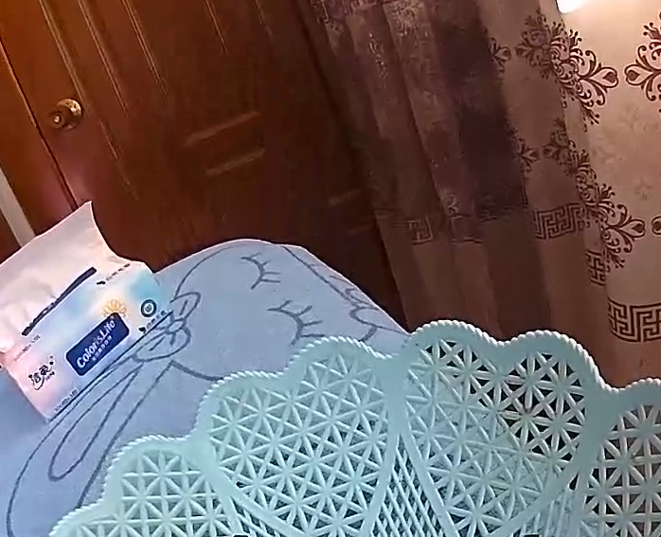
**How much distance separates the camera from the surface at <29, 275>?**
About 38.8 centimetres

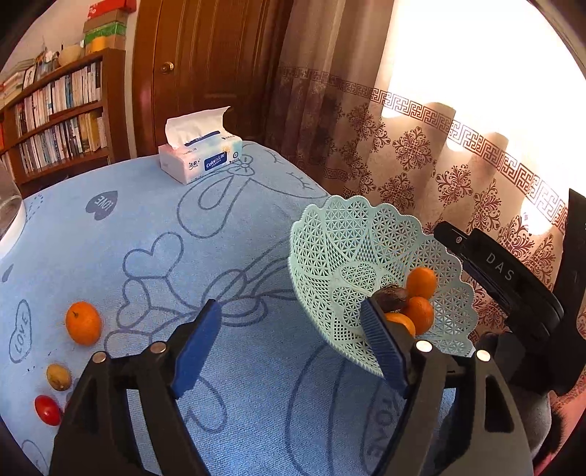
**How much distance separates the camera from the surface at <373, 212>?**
About 27.1 centimetres

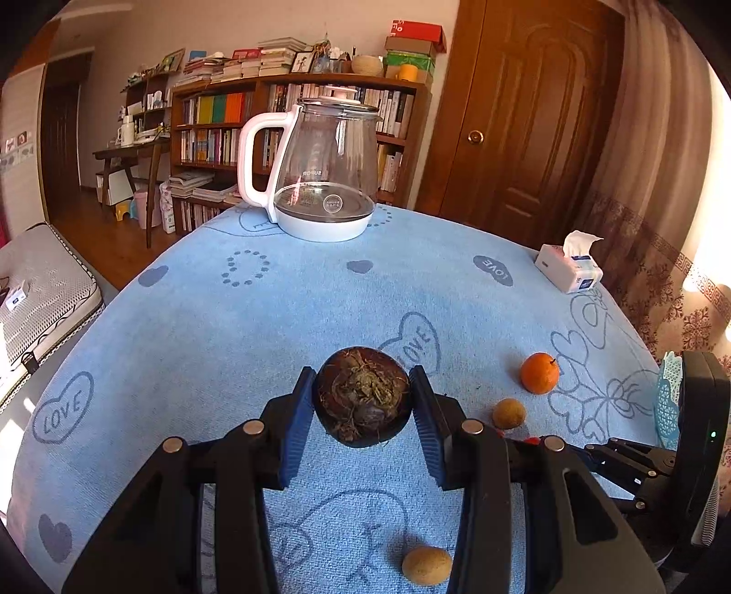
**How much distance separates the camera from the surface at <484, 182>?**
About 118.8 centimetres

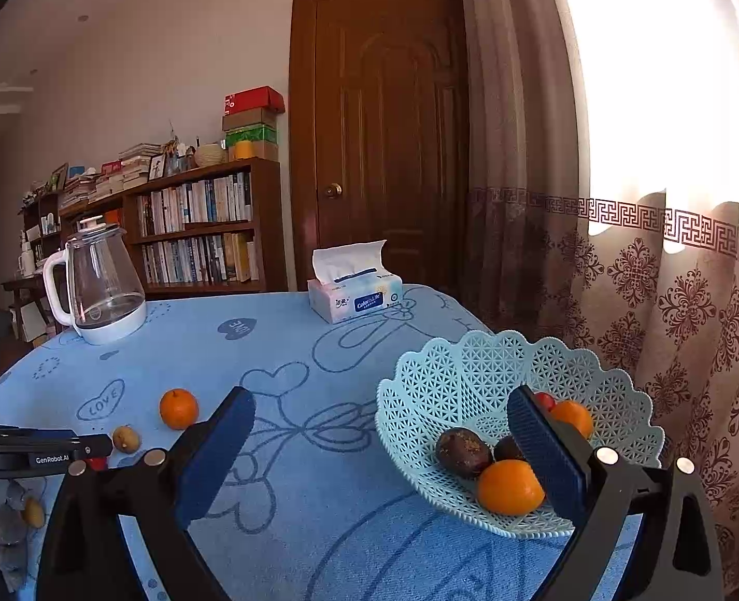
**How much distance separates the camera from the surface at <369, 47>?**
About 112.4 centimetres

